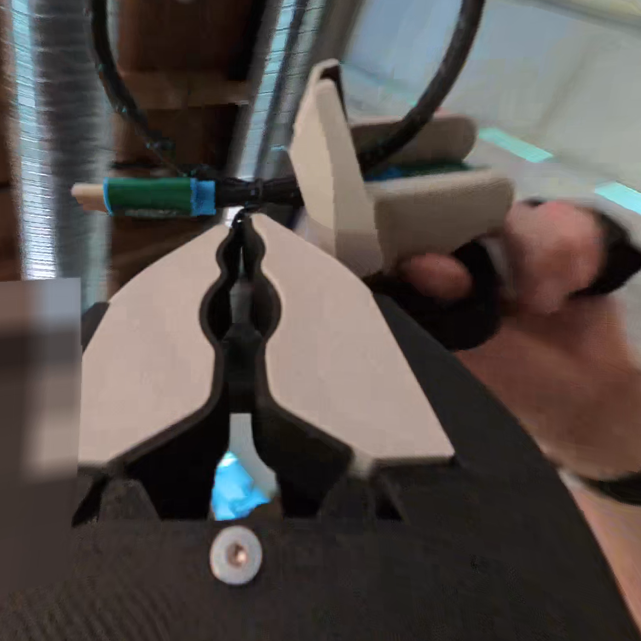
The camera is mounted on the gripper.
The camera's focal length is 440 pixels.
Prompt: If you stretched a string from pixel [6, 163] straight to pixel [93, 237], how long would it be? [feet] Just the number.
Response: 2.5

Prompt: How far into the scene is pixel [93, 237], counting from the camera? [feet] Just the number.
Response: 7.2

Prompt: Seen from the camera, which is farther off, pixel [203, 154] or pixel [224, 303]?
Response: pixel [203, 154]

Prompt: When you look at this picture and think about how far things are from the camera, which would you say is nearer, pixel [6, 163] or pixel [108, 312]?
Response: pixel [108, 312]

